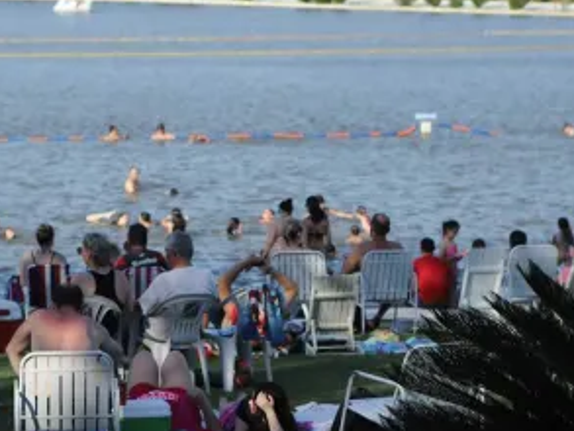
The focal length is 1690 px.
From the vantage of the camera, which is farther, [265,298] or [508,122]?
[508,122]

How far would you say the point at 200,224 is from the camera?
28956 mm

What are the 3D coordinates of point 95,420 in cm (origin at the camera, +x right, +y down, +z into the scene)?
(-100, 107, 876)

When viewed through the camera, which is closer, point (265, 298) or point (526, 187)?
point (265, 298)

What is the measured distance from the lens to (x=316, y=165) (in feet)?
127

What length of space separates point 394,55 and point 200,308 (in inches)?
2558

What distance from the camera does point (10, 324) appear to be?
13341 mm

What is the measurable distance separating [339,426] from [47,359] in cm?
164

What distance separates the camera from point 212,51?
76851 millimetres

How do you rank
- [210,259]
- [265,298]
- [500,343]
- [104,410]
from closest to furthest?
1. [500,343]
2. [104,410]
3. [265,298]
4. [210,259]

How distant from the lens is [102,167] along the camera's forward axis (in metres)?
37.4

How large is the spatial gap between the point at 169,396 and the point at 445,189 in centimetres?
2589

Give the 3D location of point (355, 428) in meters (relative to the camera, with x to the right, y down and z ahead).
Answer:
(0.38, 1.18, 9.36)

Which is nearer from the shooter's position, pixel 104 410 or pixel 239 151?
pixel 104 410

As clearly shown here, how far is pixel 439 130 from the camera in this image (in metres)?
46.8

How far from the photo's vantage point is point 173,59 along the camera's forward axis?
71933 mm

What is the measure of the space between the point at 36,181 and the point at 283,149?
8.46 meters

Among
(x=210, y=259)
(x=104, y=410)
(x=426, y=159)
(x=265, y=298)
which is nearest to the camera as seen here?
(x=104, y=410)

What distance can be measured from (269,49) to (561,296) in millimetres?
72530

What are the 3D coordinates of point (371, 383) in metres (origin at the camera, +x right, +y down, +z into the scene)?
(0.57, 1.14, 11.57)

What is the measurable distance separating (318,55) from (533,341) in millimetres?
68855

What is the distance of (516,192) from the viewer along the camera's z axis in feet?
115

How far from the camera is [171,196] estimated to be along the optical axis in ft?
105
